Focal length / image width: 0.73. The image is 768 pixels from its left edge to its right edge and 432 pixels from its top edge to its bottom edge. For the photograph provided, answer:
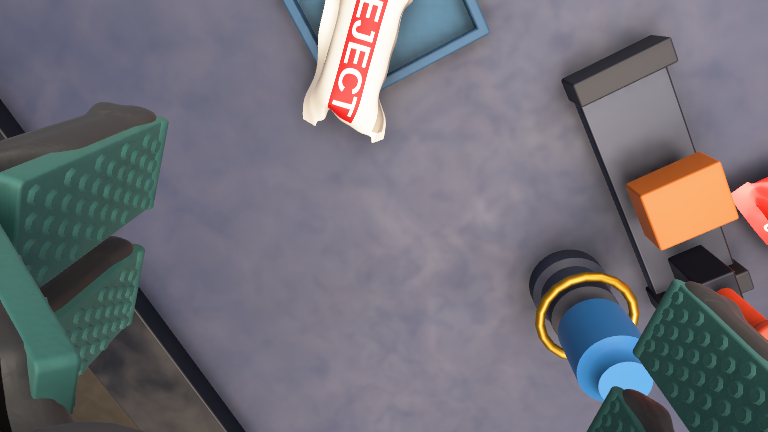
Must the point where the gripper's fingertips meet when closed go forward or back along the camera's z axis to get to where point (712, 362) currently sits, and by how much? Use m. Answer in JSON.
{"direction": "back", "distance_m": 0.023}

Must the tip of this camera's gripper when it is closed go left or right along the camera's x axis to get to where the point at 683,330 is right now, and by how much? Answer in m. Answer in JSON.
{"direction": "right", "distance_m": 0.059}

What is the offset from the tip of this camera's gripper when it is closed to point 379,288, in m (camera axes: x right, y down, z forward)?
(-0.006, 0.049, 0.398)

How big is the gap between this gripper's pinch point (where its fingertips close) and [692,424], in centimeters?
6.3

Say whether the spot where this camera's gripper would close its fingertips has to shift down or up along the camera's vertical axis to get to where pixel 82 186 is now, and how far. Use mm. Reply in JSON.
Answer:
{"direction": "up", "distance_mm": 24}

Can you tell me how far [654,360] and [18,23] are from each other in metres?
0.52

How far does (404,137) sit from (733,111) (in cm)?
26.9

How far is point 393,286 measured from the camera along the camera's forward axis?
0.53 meters

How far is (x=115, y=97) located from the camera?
47.2 cm

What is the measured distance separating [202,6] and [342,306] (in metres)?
0.29

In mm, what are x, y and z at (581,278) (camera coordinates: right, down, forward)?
(156, 49, 443)

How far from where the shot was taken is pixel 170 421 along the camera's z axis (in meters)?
0.56

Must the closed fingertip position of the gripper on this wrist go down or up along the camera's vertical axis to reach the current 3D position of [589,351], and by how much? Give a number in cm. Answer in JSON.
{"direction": "down", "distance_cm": 7.5}

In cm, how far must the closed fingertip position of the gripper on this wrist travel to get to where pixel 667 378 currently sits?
5.9

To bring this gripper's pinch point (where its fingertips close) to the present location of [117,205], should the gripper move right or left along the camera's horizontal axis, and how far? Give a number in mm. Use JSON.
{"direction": "left", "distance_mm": 51}

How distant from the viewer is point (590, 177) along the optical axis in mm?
482

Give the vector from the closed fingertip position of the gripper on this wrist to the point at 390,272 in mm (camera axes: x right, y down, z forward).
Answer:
(4, 33, 392)

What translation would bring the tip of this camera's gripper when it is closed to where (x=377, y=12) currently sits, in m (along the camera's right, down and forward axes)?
(-0.007, -0.165, 0.274)

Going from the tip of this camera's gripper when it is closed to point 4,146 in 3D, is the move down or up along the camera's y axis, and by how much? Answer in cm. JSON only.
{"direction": "up", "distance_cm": 2.9}

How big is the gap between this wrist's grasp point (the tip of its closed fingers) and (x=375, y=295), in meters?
0.41
